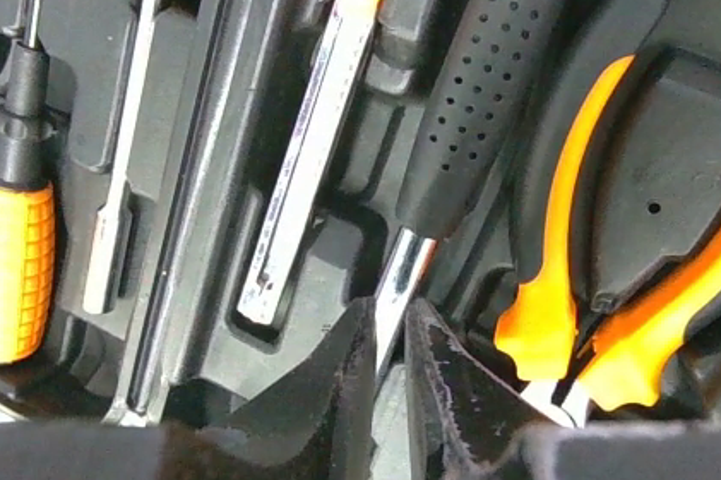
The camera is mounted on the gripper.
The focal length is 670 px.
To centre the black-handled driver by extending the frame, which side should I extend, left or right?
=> Right
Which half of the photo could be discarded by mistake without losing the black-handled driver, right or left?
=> Left
